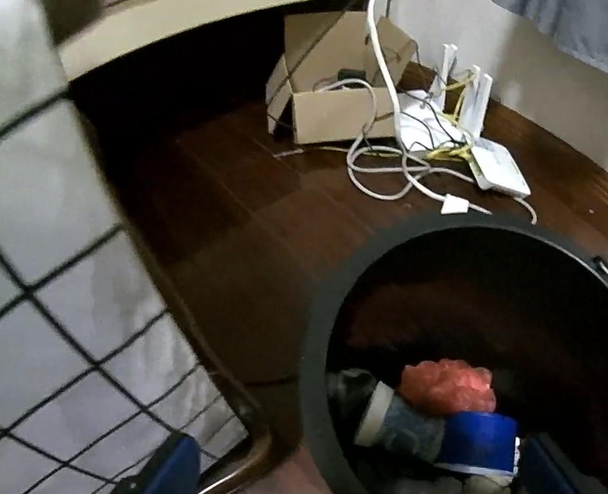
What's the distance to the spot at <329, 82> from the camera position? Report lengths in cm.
Close to 85.9 centimetres.

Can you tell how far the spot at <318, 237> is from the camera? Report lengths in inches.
Close to 22.8 inches.

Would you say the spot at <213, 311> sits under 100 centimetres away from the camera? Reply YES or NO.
YES.

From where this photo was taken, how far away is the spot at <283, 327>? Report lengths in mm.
I'd say 478 millimetres.

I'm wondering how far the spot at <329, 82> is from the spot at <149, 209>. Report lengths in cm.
50.1 centimetres or so.

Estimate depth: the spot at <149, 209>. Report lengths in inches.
The camera is 25.9 inches from the spot at <149, 209>.

